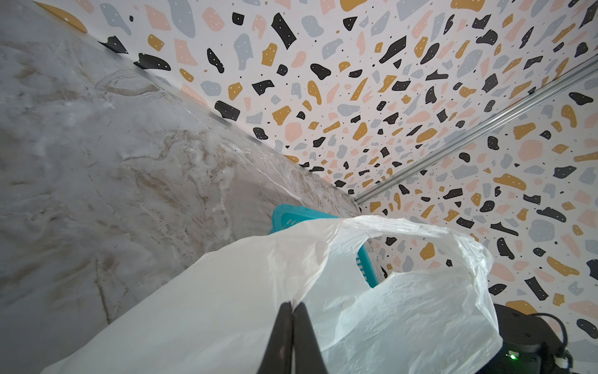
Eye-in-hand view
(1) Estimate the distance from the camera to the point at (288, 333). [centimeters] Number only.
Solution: 7.6
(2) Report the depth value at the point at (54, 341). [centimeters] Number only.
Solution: 16.7
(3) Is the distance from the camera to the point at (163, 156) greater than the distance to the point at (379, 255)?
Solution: No.
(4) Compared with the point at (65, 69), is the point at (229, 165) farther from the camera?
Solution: Yes.
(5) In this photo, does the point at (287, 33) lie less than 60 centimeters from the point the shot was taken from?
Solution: Yes.
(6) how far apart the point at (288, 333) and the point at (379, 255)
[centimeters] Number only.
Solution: 86.4
